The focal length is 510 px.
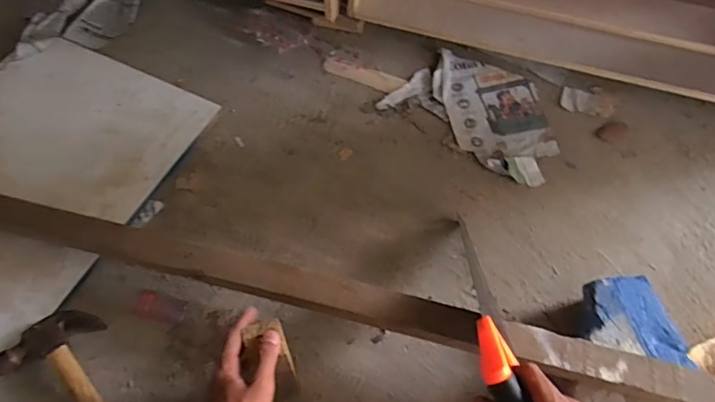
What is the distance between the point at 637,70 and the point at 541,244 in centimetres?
41.2

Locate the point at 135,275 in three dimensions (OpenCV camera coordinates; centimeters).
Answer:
(-32.8, 10.9, 75.9)

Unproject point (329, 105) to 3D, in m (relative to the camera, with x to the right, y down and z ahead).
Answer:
(-0.051, -0.176, 0.929)

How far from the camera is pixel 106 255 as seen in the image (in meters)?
0.744

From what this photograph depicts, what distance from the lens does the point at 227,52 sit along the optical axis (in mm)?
958

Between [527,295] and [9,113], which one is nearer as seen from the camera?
[527,295]

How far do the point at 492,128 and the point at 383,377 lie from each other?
469mm

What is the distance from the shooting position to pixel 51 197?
801 millimetres

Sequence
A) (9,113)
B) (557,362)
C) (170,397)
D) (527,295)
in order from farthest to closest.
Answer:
1. (9,113)
2. (527,295)
3. (170,397)
4. (557,362)

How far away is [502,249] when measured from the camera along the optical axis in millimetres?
803

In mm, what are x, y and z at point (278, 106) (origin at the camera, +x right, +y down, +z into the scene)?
(-144, -174, 924)

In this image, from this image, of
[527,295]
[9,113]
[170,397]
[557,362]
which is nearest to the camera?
[557,362]

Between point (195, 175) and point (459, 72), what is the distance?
51.1 cm

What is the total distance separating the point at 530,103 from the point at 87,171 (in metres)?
0.777

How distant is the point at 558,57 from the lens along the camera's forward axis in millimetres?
973

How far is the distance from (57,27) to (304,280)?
751 mm

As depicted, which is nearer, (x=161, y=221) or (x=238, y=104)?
(x=161, y=221)

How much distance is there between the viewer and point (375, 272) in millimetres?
782

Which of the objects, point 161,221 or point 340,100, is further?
point 340,100

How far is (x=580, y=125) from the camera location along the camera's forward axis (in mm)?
928

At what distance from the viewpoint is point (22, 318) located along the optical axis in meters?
0.721

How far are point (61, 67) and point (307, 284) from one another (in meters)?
0.667

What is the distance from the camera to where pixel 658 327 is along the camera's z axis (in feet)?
2.227
